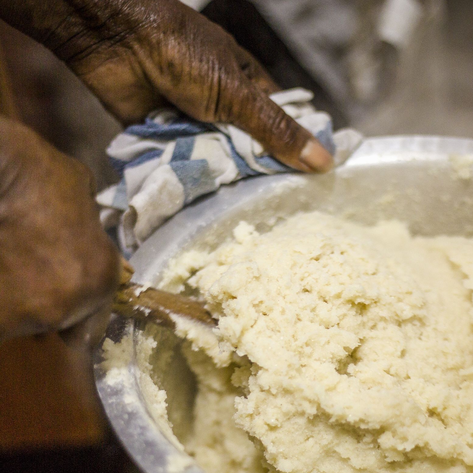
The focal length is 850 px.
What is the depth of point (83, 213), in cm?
43.4
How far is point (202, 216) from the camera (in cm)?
54.4
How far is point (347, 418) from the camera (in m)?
0.457
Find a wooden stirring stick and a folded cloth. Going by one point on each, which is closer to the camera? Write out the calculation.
Wooden stirring stick: at (155, 303), depth ≈ 48.8 cm
Folded cloth: at (194, 163), depth ≈ 53.8 cm
Compare the depths: 48.8 < 53.8
Answer: wooden stirring stick
